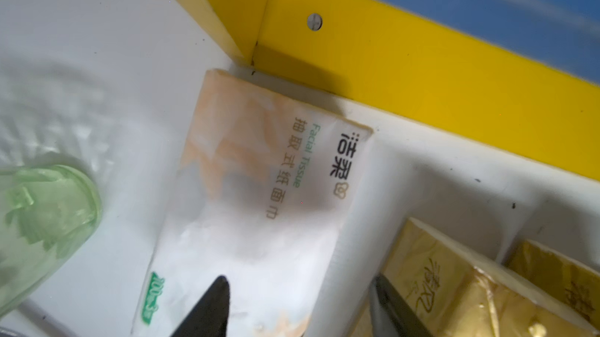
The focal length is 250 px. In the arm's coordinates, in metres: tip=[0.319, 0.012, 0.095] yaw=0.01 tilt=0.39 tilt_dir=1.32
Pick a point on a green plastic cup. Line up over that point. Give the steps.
Green plastic cup: pixel (8, 235)
Spot straight below the gripper: (295, 247)
Gap right in the image ≈ -0.123 m
Gap up in the image ≈ 0.012 m
Image right, in the arm's axes = (cos(yaw), sin(yaw)) = (cos(0.01), sin(0.01)) = (1.000, 0.010)
Image up, in the arm's axes = (-sin(yaw), cos(yaw)) = (-0.010, 1.000)
Move = gap right × image right + gap up × image up = -0.123 × (1.000, 0.010) + 0.012 × (-0.010, 1.000) = (-0.123, 0.011) m
Target = tip + move = (0.319, 0.012) + (-0.123, 0.011) = (0.196, 0.023) m
Length of the move = √((-0.123)² + 0.011²) = 0.123 m
Lined up to begin with (within 0.02 m)? 0.123 ≥ 0.02, so no
